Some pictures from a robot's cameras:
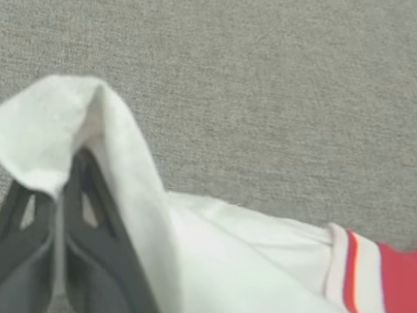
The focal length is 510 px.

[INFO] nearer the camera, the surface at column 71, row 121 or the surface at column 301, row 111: the surface at column 71, row 121
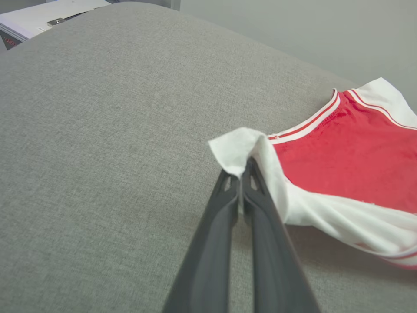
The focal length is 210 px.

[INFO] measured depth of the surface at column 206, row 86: 26.4 centimetres
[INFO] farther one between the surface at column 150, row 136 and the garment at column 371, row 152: the garment at column 371, row 152
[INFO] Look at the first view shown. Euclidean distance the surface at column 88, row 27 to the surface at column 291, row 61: 9.6 centimetres
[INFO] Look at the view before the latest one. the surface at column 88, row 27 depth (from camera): 21.1 centimetres
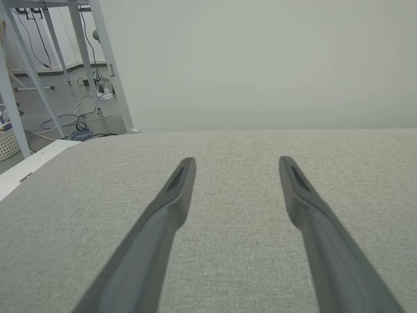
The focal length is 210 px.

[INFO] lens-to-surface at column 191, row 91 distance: 64.1 centimetres
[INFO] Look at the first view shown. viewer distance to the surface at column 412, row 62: 29.1 centimetres
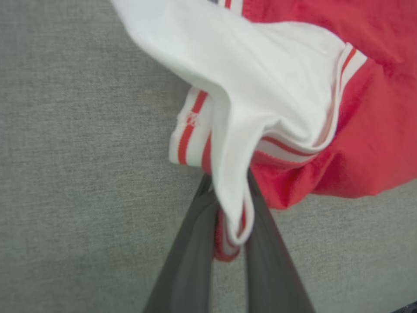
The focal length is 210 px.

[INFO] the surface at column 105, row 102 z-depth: 11.5 centimetres
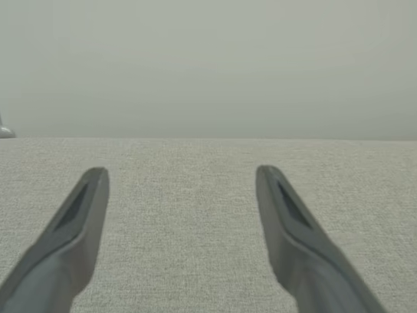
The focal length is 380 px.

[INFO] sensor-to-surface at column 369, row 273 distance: 29.7 centimetres
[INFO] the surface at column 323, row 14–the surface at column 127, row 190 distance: 45.0 centimetres
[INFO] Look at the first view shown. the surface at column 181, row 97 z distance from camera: 21.2 centimetres
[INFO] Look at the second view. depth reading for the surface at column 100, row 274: 15.2 centimetres
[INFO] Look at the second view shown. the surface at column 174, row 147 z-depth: 20.7 centimetres
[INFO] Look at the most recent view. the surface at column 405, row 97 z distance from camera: 71.0 centimetres
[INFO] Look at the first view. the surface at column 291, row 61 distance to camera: 25.3 centimetres
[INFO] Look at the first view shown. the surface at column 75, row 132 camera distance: 8.6 centimetres
